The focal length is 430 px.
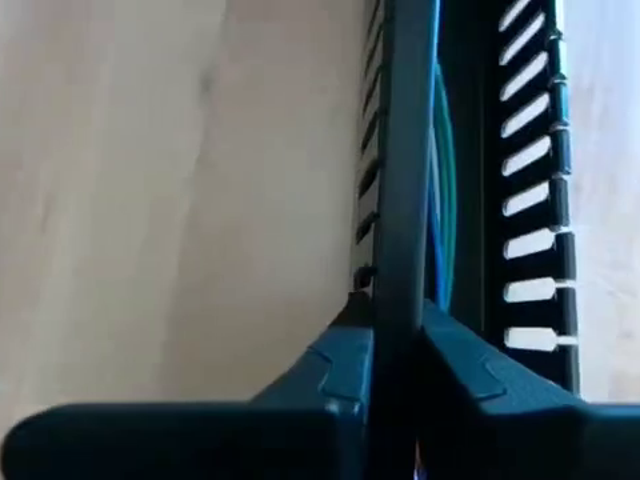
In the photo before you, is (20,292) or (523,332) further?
(20,292)

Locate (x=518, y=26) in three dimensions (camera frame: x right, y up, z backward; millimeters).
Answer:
(75, 81, -157)

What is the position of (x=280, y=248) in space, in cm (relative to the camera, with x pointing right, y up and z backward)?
(-1.4, -0.3, -15.8)

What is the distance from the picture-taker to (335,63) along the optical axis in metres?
0.172

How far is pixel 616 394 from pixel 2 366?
214 millimetres

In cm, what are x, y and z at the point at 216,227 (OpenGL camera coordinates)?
(-3.7, 0.5, -15.9)

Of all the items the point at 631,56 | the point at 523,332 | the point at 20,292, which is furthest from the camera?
the point at 631,56

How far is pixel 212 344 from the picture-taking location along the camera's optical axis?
5.96 inches

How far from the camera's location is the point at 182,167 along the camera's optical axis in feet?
0.534

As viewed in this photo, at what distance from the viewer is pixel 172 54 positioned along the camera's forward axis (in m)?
0.171

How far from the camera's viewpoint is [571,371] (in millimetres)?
116

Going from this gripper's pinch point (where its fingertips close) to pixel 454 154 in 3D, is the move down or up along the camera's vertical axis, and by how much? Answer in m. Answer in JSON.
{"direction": "up", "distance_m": 0.050}

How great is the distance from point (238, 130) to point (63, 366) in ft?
0.333

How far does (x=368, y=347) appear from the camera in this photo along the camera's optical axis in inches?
2.94

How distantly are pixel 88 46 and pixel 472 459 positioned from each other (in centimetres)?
18.9

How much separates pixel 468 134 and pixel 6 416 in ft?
0.612

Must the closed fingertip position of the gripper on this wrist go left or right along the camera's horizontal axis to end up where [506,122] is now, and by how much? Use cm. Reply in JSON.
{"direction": "right", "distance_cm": 5.1}

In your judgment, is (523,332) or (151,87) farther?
(151,87)

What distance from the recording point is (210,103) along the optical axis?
6.60 inches

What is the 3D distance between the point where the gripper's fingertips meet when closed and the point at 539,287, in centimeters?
5.6

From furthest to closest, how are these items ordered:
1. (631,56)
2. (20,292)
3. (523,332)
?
(631,56) > (20,292) > (523,332)

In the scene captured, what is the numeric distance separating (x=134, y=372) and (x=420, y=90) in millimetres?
129

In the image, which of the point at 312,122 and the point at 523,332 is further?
the point at 312,122

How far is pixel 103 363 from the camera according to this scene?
15.0cm

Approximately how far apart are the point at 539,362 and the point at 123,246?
143 mm

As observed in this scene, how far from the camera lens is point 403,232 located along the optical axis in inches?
3.19

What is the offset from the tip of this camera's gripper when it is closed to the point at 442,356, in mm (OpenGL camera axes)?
(2, -1, 37)
